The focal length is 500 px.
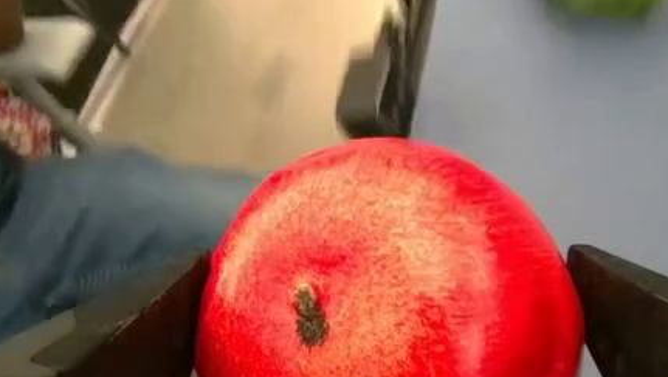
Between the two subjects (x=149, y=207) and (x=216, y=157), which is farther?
(x=216, y=157)

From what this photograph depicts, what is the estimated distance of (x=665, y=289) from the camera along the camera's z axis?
8.1cm

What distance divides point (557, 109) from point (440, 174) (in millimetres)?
208

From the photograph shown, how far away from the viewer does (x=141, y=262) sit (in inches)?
22.43

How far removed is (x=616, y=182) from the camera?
23.7 centimetres

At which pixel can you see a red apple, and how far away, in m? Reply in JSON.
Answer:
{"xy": [392, 303], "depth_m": 0.078}

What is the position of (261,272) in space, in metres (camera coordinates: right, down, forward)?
(-0.012, 0.014, 0.086)

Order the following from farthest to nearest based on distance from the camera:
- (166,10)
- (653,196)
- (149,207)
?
(166,10) → (149,207) → (653,196)

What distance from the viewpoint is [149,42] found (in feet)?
6.641

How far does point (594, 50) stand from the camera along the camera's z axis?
0.274 metres

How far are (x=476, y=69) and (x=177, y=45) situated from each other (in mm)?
1838

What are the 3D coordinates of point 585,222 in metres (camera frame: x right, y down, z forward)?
(0.118, 0.016, 0.234)

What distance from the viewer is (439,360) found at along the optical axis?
0.075 meters

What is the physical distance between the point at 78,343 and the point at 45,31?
25.06 inches

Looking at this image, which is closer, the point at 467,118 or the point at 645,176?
the point at 645,176

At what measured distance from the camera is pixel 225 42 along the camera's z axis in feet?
5.970

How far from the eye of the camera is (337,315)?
0.079 meters

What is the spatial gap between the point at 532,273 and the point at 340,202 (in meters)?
0.034
